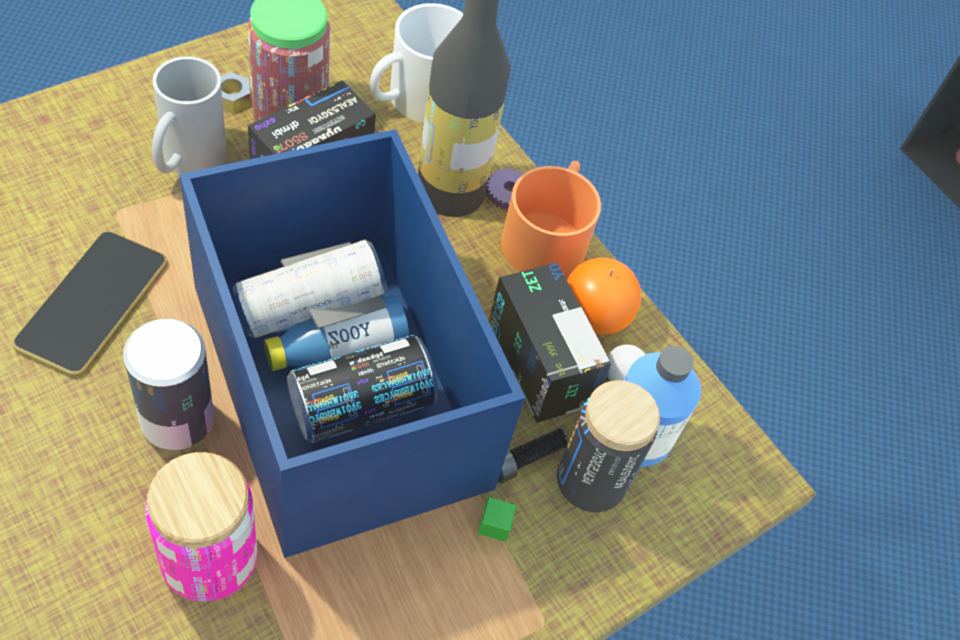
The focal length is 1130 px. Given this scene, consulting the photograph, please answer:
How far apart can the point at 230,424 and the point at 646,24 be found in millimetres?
1951

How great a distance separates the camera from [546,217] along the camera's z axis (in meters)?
1.222

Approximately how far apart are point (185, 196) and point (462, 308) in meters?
0.259

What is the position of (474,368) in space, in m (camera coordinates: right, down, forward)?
(-0.005, 0.042, 0.976)

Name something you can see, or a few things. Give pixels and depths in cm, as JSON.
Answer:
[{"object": "jar", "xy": [608, 446], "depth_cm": 93.5}, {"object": "box", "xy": [547, 341], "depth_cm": 104.2}]

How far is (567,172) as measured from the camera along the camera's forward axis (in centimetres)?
116.7

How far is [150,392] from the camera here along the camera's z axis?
0.929m

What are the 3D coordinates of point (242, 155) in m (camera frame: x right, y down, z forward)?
(-0.257, -0.178, 1.220)

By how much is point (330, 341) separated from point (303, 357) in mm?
29

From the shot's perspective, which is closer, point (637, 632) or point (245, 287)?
point (245, 287)

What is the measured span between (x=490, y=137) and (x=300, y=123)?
0.657ft

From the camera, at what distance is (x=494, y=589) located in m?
0.983

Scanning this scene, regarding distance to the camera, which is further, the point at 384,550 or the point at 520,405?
the point at 384,550

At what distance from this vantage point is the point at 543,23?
8.712 ft

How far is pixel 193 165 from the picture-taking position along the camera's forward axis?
3.871ft

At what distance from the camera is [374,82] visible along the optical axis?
1.225 metres

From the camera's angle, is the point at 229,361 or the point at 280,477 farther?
the point at 229,361

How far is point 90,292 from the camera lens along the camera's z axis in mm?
1089
